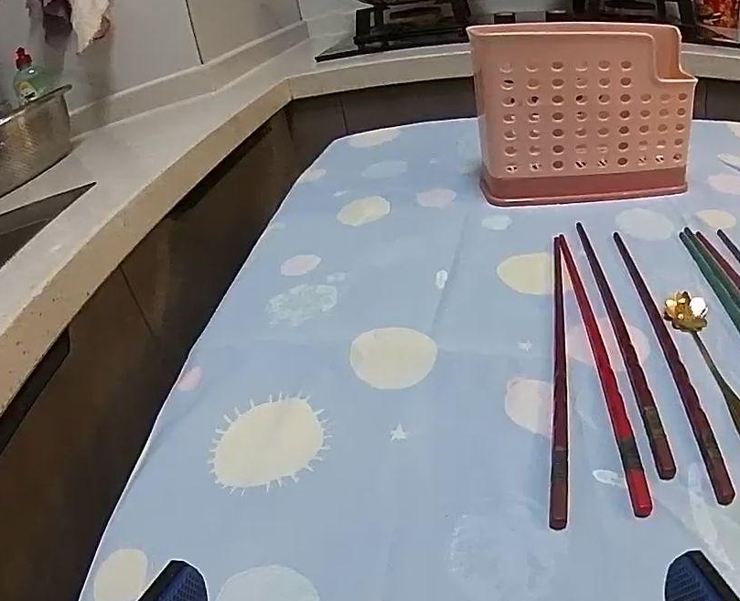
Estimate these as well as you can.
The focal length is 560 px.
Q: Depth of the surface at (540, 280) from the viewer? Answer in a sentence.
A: From where the picture was taken, the surface at (540, 280) is about 35.6 cm away.
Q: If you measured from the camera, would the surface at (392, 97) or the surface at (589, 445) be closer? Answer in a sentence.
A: Depth-wise, of the surface at (392, 97) and the surface at (589, 445), the nearer is the surface at (589, 445).
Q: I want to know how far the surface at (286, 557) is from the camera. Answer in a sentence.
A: The camera sees the surface at (286, 557) at a depth of 22.1 cm.
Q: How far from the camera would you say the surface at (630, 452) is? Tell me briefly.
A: The surface at (630, 452) sits 22.7 cm from the camera.
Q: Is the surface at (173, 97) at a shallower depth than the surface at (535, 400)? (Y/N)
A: N
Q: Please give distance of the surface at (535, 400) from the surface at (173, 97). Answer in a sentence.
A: Measured point to point, the surface at (535, 400) and the surface at (173, 97) are 87.6 cm apart.
